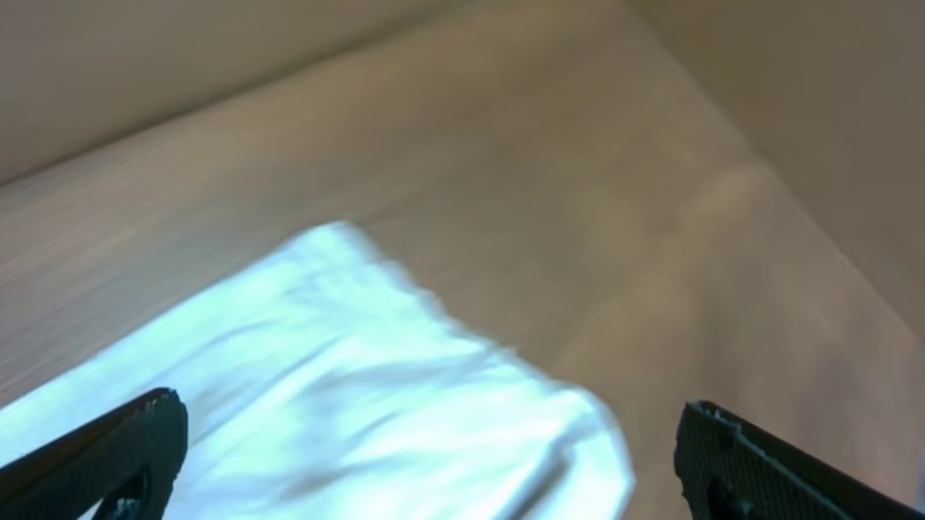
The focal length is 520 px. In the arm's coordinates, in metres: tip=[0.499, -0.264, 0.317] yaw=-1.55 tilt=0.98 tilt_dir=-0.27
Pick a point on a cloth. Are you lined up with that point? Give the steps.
Cloth: pixel (371, 415)
Going straight down, the gripper lands at: (252, 469)
Error right in the image ≈ 0.085 m
Error up in the image ≈ 0.040 m
Image right, in the arm's axes = (cos(yaw), sin(yaw)) = (cos(-1.55), sin(-1.55)) = (0.021, -1.000)
Image up, in the arm's axes = (-sin(yaw), cos(yaw)) = (1.000, 0.021)
Move = error right × image right + error up × image up = 0.085 × (0.021, -1.000) + 0.040 × (1.000, 0.021) = (0.042, -0.084) m
Target = tip + move = (0.499, -0.264) + (0.042, -0.084) = (0.541, -0.348) m
Distance to move = √(0.042² + (-0.084)²) = 0.094 m
Lined up (within 0.02 m)? 0.094 ≥ 0.02, so no
